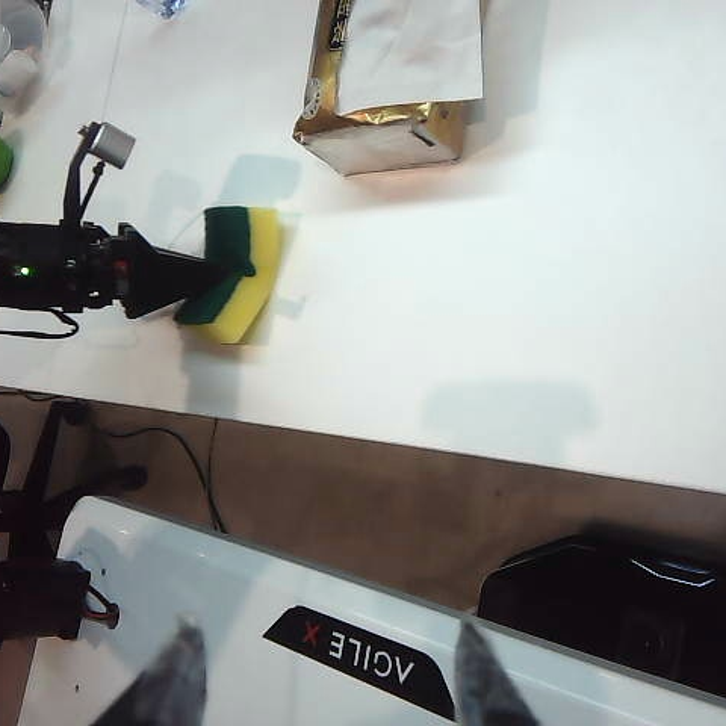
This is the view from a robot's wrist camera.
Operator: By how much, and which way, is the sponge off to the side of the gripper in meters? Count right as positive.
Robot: -0.117
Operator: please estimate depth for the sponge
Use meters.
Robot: 0.509
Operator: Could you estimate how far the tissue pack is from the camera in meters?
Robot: 0.401
